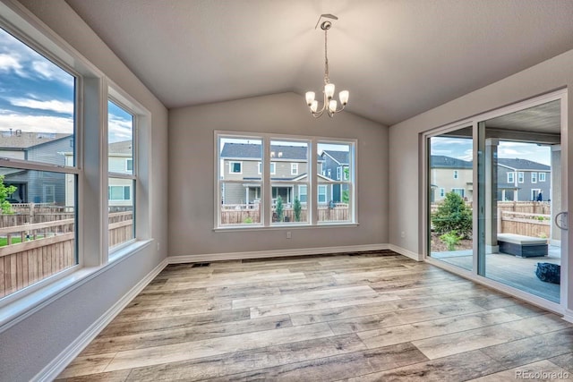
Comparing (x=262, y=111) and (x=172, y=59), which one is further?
(x=262, y=111)

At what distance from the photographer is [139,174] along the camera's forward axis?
308cm

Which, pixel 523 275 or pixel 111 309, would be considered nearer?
pixel 111 309

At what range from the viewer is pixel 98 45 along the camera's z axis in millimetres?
2047

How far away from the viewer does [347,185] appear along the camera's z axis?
4.71 metres

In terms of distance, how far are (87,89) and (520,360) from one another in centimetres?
415

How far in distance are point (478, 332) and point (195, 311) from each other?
8.75 feet

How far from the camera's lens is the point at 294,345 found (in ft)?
6.11

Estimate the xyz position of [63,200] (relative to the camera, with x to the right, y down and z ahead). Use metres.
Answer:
(-1.82, 0.08, 1.86)

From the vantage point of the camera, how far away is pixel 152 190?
3254 mm

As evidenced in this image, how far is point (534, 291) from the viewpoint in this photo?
102 inches

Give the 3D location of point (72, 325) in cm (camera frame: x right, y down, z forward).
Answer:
(-163, 102, 173)

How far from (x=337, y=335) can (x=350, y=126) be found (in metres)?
3.77

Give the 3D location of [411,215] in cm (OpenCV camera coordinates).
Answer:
(231, 45, 423)

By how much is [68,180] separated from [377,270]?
3864 mm

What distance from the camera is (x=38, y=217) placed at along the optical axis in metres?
1.67

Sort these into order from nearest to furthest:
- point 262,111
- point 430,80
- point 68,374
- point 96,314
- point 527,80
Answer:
point 68,374 → point 96,314 → point 527,80 → point 430,80 → point 262,111

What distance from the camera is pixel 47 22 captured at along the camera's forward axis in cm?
153

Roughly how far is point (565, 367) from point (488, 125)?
8.75 feet

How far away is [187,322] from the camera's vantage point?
7.18 ft

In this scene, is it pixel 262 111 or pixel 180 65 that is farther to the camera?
pixel 262 111

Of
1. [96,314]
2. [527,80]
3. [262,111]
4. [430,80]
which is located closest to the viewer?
[96,314]

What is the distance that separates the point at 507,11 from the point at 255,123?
333 centimetres
